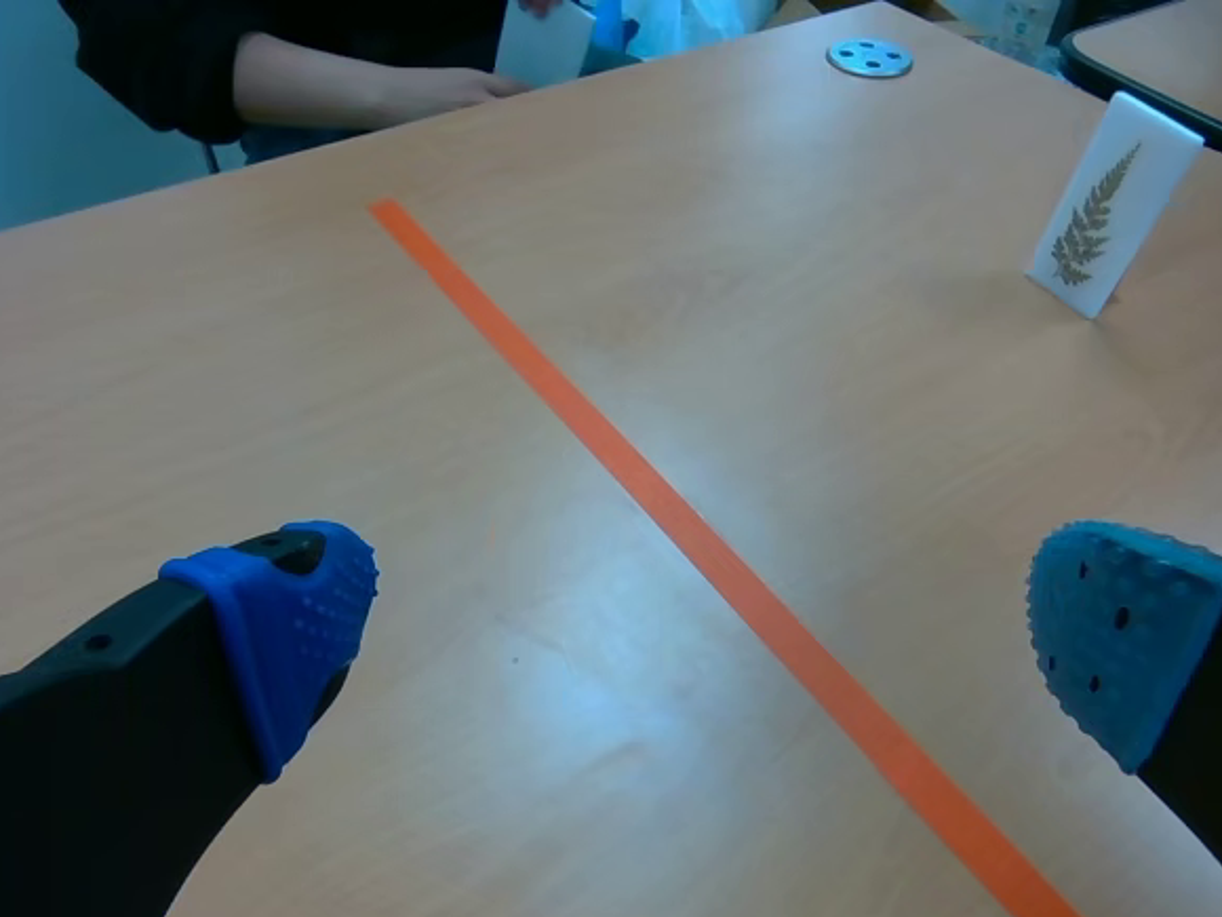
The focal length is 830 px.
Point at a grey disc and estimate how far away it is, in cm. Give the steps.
Pixel: (866, 57)
Edges: (829, 57), (911, 57)
Size in the image = 911 - 829 = 82 px
Physical size: about 7.6 cm
Depth = focal length * physical size / size in the image = 830 * 7.6 / 82 = 76.9 cm
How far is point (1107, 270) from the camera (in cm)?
48.6
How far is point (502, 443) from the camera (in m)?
0.422
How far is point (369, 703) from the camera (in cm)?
33.0
